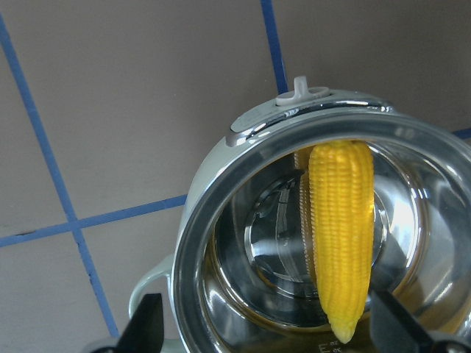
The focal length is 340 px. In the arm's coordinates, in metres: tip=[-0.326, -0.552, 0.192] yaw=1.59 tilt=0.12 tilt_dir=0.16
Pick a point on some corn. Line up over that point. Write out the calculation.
Corn: pixel (343, 235)
Spot straight below the gripper: (249, 208)
Gap right in the image ~ 0.069 m
Gap up in the image ~ -0.007 m
Image right, in the arm's axes = (cos(yaw), sin(yaw)) = (cos(1.59), sin(1.59)) = (-0.019, 1.000)
Image up, in the arm's axes = (-sin(yaw), cos(yaw)) = (-1.000, -0.019)
Move = gap right * image right + gap up * image up = 0.069 * (-0.019, 1.000) + (-0.007) * (-1.000, -0.019) = (0.006, 0.069) m
New position = tip + move = (-0.326, -0.552) + (0.006, 0.069) = (-0.320, -0.483) m
Length of the move = sqrt(0.006**2 + 0.069**2) = 0.069 m
Lined up before the move (within 0.02 m)? 0.069 >= 0.02, so no
